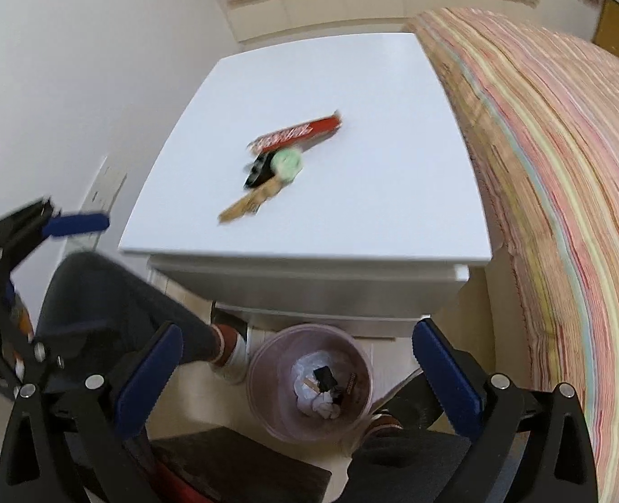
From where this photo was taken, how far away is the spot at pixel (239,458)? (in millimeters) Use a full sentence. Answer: The distance between the lens and the spot at pixel (239,458) is 411 mm.
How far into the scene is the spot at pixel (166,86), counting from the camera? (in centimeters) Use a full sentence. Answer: In camera coordinates, the spot at pixel (166,86) has a depth of 77.6 cm.
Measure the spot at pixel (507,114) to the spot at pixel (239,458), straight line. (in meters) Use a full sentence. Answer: The straight-line distance between the spot at pixel (507,114) and the spot at pixel (239,458) is 0.792 m.
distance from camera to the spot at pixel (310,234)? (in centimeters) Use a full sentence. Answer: The spot at pixel (310,234) is at a depth of 20.6 cm.
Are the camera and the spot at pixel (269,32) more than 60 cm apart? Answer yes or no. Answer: Yes
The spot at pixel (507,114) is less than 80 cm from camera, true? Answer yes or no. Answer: Yes
